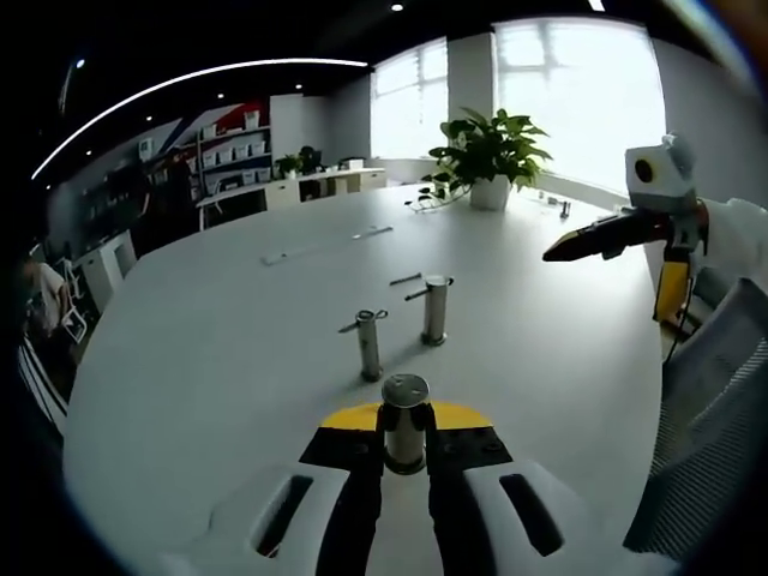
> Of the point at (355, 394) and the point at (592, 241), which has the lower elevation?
The point at (355, 394) is lower.
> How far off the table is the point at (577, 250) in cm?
It's 9.5cm up.
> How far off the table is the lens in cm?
It's 16.8cm up.
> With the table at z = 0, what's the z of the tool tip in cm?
I'd estimate 5.8cm.
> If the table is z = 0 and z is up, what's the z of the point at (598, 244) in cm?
Its height is 10.7cm.
